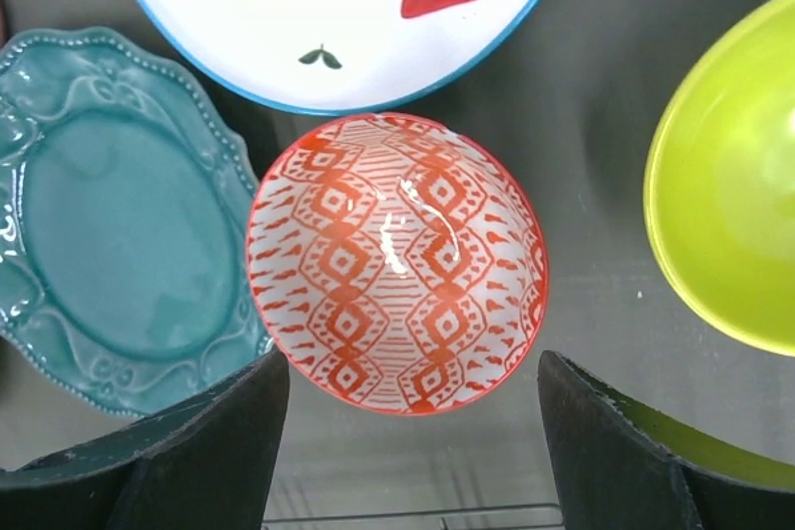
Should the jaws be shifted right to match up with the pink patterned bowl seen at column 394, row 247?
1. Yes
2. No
2
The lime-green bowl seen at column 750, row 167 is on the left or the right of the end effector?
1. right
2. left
1
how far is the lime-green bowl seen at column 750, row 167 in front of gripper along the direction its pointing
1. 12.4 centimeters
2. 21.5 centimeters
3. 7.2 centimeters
3
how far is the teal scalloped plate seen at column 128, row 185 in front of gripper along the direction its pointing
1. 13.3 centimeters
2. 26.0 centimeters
1
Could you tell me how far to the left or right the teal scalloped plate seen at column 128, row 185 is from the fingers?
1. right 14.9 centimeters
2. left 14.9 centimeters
2
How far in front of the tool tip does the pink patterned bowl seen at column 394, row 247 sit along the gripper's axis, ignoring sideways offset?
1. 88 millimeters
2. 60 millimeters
1
